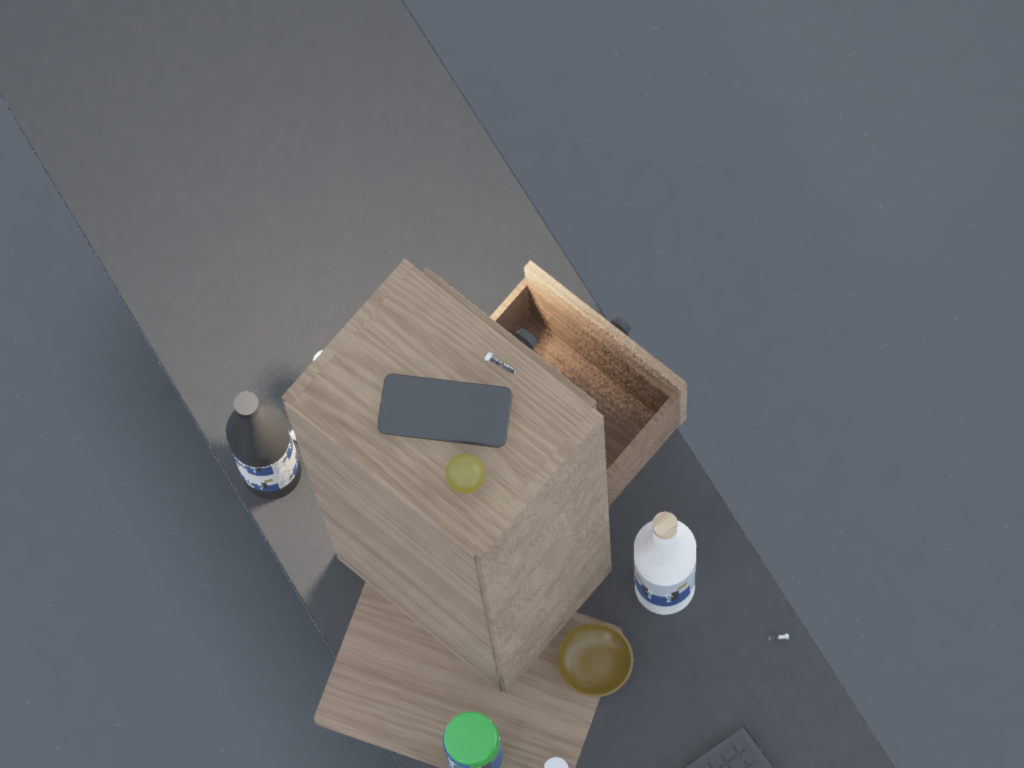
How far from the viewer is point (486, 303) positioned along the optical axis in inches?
182.23

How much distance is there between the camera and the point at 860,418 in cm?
550.8

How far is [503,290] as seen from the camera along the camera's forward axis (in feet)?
15.200

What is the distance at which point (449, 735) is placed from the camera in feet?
14.221

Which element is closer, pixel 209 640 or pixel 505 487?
pixel 505 487

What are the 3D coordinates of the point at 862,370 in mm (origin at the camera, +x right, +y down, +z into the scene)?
(544, -21, 5531)

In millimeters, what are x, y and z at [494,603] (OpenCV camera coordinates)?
(-20, 249, 4045)

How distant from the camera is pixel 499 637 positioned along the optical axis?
4.200 metres

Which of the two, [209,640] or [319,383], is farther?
[209,640]

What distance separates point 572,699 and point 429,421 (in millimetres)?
721

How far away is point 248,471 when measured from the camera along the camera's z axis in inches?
175.14

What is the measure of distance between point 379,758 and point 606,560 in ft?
3.439

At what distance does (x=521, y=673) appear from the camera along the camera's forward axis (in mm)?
4470

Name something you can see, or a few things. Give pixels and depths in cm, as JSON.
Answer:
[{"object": "jar", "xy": [472, 742], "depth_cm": 433.1}, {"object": "bottle", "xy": [664, 564], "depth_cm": 429.8}]

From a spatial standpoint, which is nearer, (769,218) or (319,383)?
(319,383)

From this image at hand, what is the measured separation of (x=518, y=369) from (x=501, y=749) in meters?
0.693

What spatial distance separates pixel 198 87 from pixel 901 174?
1.364 m

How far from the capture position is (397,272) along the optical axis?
3.924 meters
